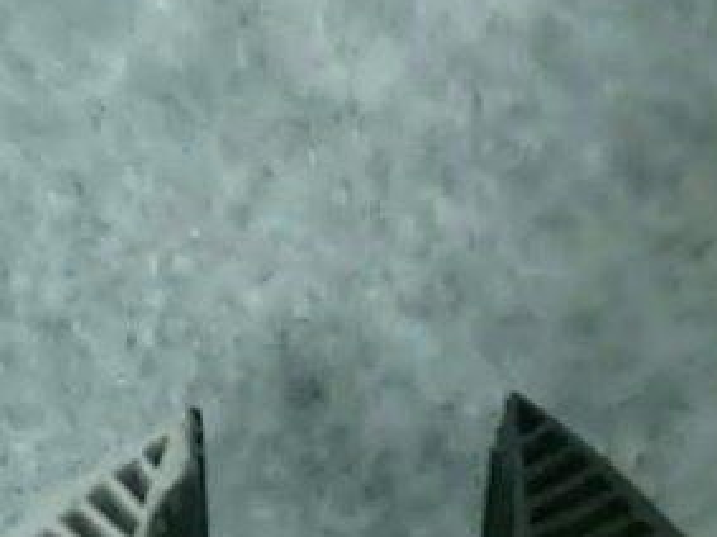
[request] How far into the scene is the point at (x=145, y=82), counting from the camera?
a: 7.1 cm
b: 15.0 cm
[reply] b
[request] Are the camera and the point at (x=343, y=259) separated by more than 7 cm?
a: No
b: Yes
[reply] b
[request] Let me know the depth of the point at (x=695, y=434).
a: 121.2 cm
b: 15.9 cm
c: 61.6 cm
d: 31.3 cm
[reply] b
[request] Give me the depth of the point at (x=624, y=279).
a: 15.9 cm
b: 22.9 cm
[reply] a
